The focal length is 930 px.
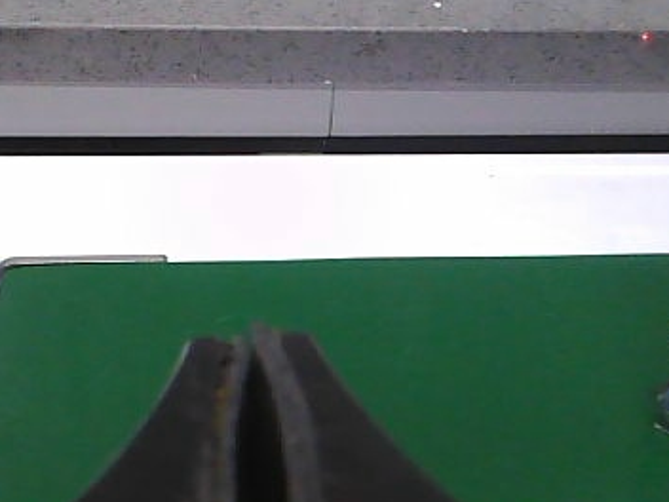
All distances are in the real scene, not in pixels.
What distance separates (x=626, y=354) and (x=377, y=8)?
0.277m

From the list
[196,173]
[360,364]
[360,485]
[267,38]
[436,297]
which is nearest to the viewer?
[360,485]

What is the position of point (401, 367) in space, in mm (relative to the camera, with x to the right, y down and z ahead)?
(27, 48, 398)

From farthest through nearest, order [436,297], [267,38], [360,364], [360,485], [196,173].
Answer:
1. [196,173]
2. [267,38]
3. [436,297]
4. [360,364]
5. [360,485]

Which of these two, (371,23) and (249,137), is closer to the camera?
(371,23)

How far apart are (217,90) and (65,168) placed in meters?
0.111

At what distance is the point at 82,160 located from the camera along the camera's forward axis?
60.0 cm

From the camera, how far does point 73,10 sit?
0.558m

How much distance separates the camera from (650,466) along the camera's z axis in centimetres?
37.1

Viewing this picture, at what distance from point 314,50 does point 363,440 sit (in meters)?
0.507

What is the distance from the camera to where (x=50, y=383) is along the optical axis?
14.76 inches

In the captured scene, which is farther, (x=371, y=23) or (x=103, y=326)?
(x=371, y=23)

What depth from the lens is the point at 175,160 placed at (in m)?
0.608

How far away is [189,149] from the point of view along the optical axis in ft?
2.032

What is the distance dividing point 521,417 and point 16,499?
0.637 feet

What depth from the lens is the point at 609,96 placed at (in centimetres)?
61.7

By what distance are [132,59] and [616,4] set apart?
0.307 metres

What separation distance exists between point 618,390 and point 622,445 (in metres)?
0.028

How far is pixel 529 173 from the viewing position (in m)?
0.626

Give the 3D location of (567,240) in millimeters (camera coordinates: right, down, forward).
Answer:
(138, -7, 578)

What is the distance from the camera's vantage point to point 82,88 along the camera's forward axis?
1.894 feet

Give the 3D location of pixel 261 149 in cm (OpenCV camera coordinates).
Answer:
(-4.9, -6.8, 62.6)
